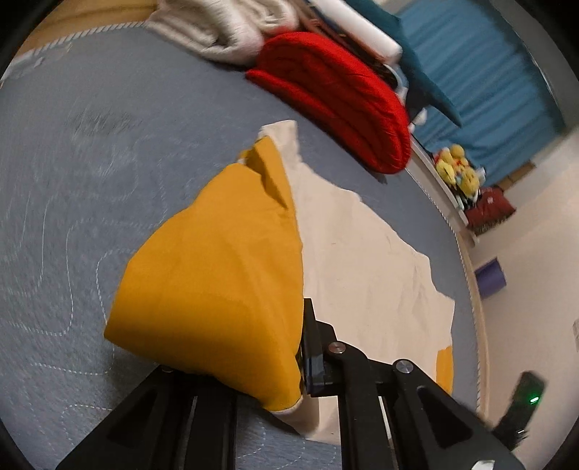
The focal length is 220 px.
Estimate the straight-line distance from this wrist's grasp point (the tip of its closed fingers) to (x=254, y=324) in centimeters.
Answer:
7.3

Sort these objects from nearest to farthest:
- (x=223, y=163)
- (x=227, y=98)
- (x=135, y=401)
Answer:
(x=135, y=401)
(x=223, y=163)
(x=227, y=98)

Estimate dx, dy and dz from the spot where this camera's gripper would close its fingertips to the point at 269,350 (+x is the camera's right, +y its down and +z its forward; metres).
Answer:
(-0.005, -0.004, -0.070)

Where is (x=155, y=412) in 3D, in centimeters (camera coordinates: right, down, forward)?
(-3.8, 4.8, 4.2)

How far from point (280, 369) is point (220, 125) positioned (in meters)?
0.379

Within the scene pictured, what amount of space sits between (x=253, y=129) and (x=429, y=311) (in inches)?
18.54

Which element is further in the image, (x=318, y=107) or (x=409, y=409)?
(x=318, y=107)

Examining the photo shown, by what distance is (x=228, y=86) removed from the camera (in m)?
0.424

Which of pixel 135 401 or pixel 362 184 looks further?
pixel 362 184

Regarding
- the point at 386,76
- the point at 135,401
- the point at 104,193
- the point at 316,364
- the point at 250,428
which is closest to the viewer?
the point at 135,401

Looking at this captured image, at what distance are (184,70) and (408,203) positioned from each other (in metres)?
0.838

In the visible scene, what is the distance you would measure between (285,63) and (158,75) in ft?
1.091

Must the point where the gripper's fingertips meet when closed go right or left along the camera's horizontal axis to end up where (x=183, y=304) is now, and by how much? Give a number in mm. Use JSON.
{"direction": "left", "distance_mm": 29}

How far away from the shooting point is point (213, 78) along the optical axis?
1.343 feet

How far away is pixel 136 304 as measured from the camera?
0.052 metres

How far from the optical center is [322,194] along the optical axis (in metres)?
0.315

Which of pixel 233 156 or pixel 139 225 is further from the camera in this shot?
pixel 233 156

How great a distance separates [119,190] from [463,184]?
1.516m

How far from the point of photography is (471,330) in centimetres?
65.4

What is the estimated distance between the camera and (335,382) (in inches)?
2.59

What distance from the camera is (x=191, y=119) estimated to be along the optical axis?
0.295 meters

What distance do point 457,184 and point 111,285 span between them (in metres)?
1.554

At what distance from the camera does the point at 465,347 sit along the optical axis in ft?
1.745

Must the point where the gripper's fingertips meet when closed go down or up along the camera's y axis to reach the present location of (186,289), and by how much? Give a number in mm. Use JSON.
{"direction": "up", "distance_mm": 23}

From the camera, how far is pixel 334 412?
151 millimetres

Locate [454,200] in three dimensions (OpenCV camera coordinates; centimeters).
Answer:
(97.5, -26.8, 102.7)

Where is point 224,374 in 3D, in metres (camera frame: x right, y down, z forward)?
(-0.019, 0.038, 0.057)
